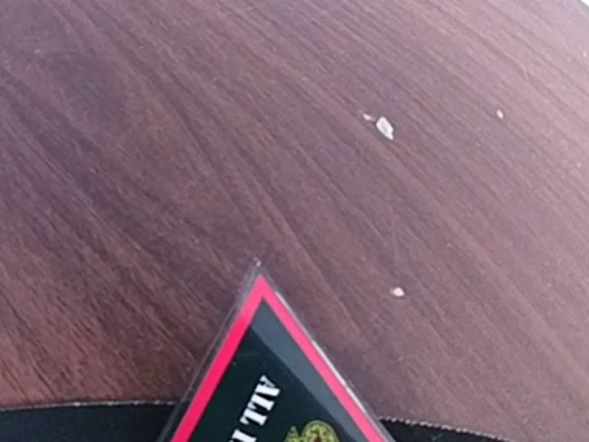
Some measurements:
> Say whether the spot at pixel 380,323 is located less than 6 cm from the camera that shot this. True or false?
False.
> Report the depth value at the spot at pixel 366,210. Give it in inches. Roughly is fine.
Looks like 6 in.
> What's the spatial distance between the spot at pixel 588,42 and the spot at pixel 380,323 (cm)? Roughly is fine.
About 19 cm apart.
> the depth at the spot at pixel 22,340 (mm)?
Depth: 111 mm.
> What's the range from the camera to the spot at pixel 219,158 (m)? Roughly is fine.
The camera is 0.15 m from the spot at pixel 219,158.
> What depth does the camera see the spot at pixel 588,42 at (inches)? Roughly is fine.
About 9 in from the camera.
